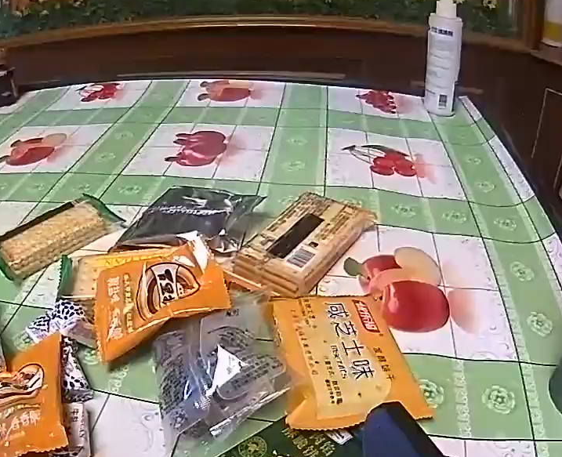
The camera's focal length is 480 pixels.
Q1. What's the z-distance of the spot at pixel x=258, y=319 from the camera? Reply in plain English.
A1. It's about 0.25 m away.

Q2. What's the z-distance of the spot at pixel x=486, y=41 from the camera? Reply in plain English.
A2. It's about 1.23 m away.

Q3. What's the z-distance of the spot at pixel x=329, y=139 from the camera? Reply in plain English.
A3. It's about 0.53 m away.

Q4. What's the z-distance of the spot at pixel x=293, y=387 from the camera? Reply in plain English.
A4. It's about 0.23 m away.

Q5. What's the z-distance of the spot at pixel x=218, y=329 from the camera? Reply in plain English.
A5. It's about 0.24 m away.

